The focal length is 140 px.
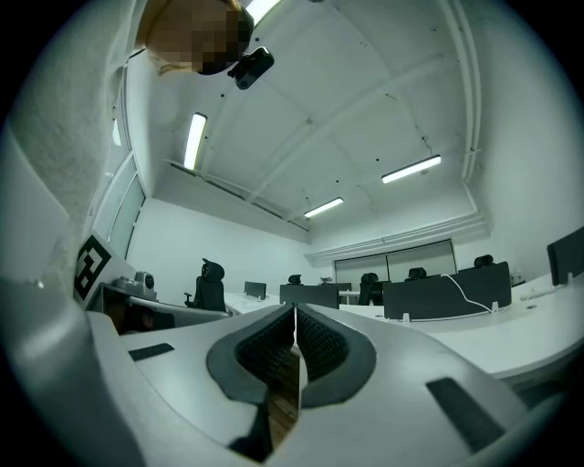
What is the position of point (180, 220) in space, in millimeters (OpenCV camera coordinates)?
(-2767, -348, 2733)

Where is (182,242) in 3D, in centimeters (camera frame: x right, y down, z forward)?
(-262.0, 17.0, 265.3)

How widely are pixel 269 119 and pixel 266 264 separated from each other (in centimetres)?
349.7

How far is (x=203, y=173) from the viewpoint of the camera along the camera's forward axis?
2800mm

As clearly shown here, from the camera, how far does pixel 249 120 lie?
6.589 ft

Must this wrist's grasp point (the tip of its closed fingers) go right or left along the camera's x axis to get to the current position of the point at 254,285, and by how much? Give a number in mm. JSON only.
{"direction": "left", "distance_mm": 693}

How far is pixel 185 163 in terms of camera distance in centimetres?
196.0

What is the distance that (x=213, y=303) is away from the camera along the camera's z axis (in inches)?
39.55

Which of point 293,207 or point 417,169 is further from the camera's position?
point 293,207

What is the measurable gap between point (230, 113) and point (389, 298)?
319.9cm

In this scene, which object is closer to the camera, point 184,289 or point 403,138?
point 403,138

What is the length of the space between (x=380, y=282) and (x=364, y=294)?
1.103 metres

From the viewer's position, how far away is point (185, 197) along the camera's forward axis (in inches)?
115.08

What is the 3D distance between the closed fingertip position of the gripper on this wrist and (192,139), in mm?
2585

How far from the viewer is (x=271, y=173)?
298.7cm

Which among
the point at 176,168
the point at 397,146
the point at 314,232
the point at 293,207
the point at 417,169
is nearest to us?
the point at 417,169

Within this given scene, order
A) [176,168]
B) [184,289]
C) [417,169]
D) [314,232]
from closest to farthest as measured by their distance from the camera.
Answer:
1. [417,169]
2. [184,289]
3. [176,168]
4. [314,232]

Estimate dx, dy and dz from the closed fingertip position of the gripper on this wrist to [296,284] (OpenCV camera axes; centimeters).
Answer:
(1.1, 90.7, 248.8)

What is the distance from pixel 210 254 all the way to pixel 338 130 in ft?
12.463

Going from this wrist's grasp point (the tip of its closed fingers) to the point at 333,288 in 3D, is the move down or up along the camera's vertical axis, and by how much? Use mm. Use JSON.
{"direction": "down", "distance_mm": 403}

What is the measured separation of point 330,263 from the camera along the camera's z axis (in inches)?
187.14

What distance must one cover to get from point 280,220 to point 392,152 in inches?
148.77

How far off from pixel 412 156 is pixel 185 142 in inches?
194.46

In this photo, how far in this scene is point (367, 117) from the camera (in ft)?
5.742

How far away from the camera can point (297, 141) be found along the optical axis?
2.387 m

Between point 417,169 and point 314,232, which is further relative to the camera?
point 314,232

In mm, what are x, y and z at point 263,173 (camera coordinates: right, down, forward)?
(-820, -1536, 3257)
